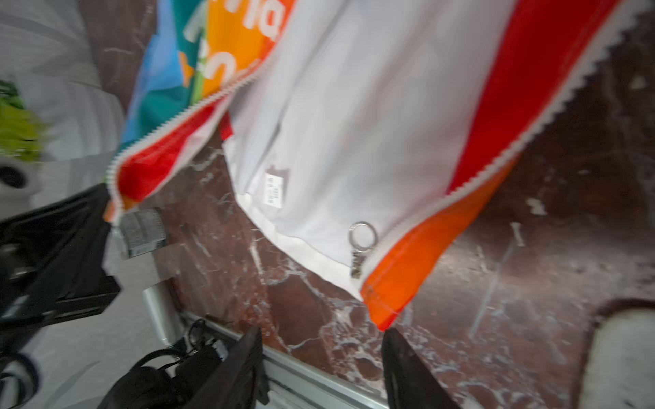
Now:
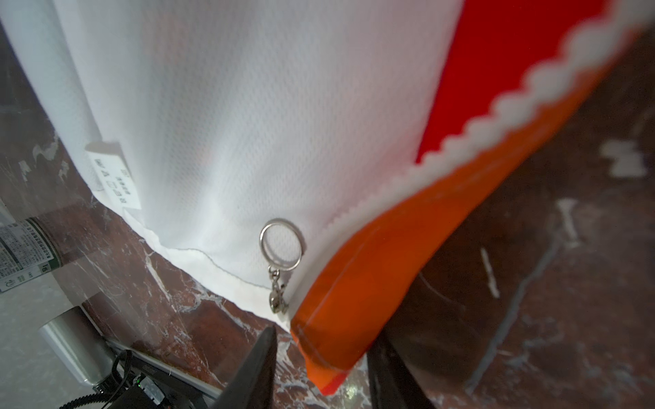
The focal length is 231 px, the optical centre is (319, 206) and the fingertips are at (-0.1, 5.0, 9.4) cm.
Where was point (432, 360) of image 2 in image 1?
[449, 312]
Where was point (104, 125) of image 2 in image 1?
[283, 159]
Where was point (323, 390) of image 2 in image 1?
[380, 326]
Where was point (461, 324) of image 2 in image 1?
[466, 288]
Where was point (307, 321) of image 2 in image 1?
[374, 285]
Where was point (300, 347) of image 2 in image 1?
[364, 305]
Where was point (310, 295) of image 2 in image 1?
[378, 269]
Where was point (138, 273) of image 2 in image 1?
[240, 253]
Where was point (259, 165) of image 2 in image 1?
[360, 190]
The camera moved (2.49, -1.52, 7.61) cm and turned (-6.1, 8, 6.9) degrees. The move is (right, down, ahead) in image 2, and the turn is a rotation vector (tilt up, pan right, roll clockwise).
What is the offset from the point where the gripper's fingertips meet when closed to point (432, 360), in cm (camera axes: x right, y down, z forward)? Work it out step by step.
In image 1: (449, 312)
Lens distortion: small
With the camera's turn undone = (449, 312) rotated by (6.1, -8, -6.9) degrees = (415, 265)
Shift in y = 265 - 360 = -95 px
Pixels from centre = 265 - 206 = 59 px
Depth = (focal length * move down - pixels from centre * move ahead) / shift = (231 * (-1.52) - 59 * 7.61) / (-95) = (-351.12 - 448.99) / (-95) = -800.11 / (-95) = 8.4 cm
Right of the camera: about 4.2 cm
Down from the camera: about 5.3 cm
From the fingertips = (right, down, depth) - fingertips = (4.2, 5.3, 8.4) - (-0.1, 5.0, 9.4) = (4.3, 0.3, -1.0) cm
Would closing now pinch that exact spot? maybe
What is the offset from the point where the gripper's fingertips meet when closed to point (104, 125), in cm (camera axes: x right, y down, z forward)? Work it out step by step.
In image 1: (283, 159)
Lens distortion: small
With the camera's turn undone = (283, 159) rotated by (6.1, -8, -6.9) degrees = (240, 138)
Shift in x = 240 - 104 = 136 px
Pixels from centre = 240 - 319 = -79 px
Depth = (focal length * move right - pixels from centre * move ahead) / shift = (231 * 2.49 - (-79) * 7.61) / 136 = (575.19 - (-601.19)) / 136 = 1176.38 / 136 = 8.6 cm
Right of the camera: about -8.0 cm
Down from the camera: about -2.8 cm
From the fingertips = (right, down, depth) - fingertips = (-8.0, -2.8, 8.6) - (-0.1, 5.0, 9.4) = (-7.9, -7.8, -0.8) cm
Would closing now pinch that exact spot? no
